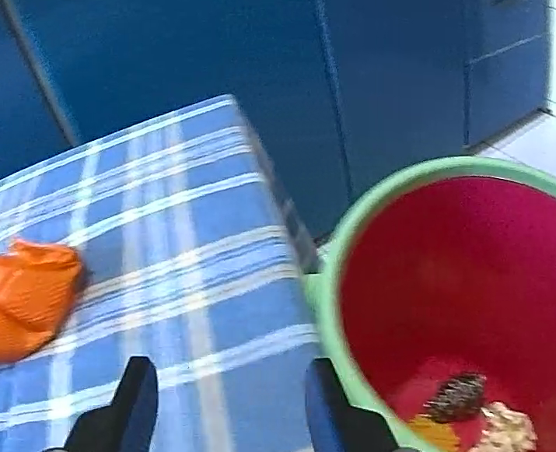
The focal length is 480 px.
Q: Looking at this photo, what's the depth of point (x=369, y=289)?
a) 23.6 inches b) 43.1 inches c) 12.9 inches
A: c
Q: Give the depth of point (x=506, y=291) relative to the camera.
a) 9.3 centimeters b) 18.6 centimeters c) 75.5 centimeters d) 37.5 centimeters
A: d
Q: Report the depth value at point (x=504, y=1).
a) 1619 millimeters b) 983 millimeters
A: b
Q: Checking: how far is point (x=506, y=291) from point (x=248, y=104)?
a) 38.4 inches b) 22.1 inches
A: b
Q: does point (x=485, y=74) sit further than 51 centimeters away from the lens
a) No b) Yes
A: b
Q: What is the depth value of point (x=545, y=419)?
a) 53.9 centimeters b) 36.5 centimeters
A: b
